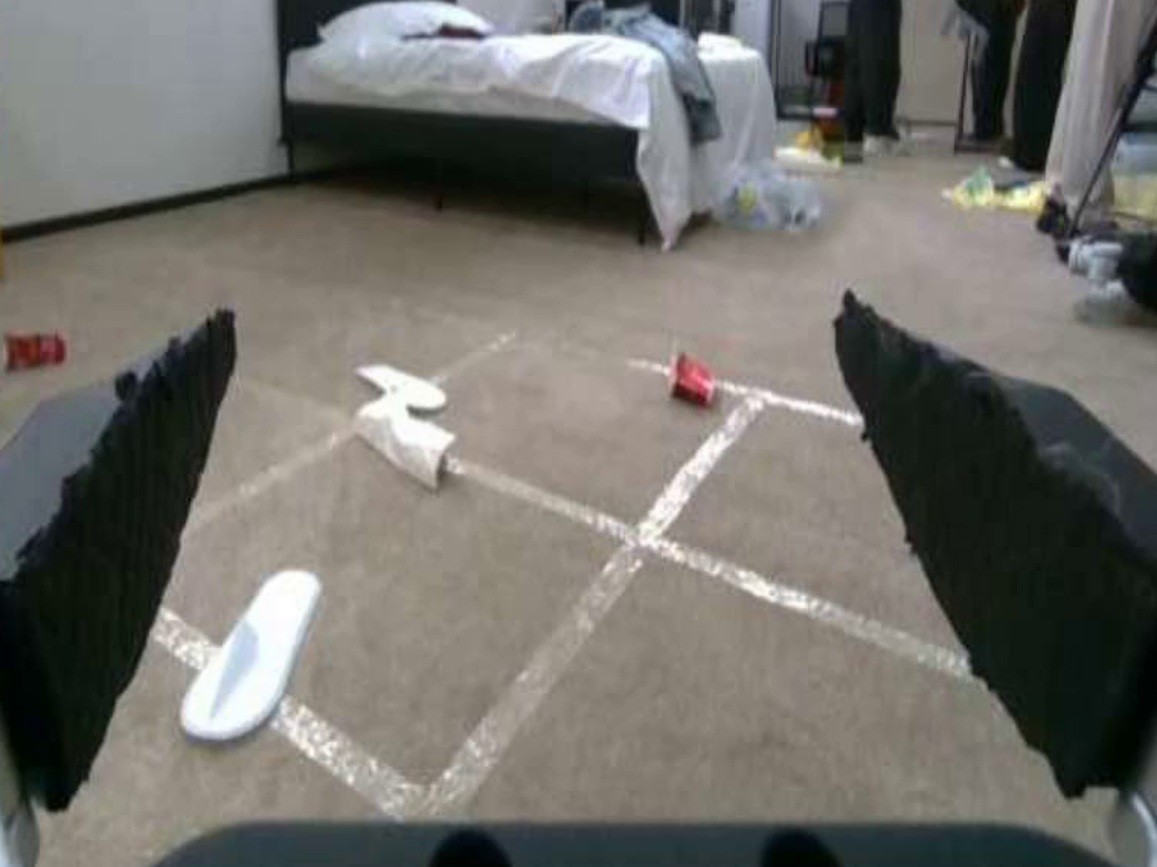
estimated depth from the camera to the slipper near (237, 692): 86.0 cm
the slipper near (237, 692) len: 25.6 cm
